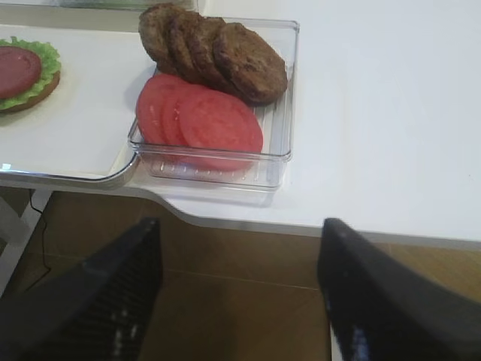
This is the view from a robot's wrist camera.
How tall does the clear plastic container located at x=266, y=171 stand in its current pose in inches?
1.9 inches

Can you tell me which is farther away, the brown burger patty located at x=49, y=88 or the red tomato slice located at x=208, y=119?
the brown burger patty

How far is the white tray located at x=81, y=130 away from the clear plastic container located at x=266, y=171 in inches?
7.4 inches

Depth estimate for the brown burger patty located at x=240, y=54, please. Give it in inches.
14.1 inches

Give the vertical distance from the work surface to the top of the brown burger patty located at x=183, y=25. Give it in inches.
2.9 inches

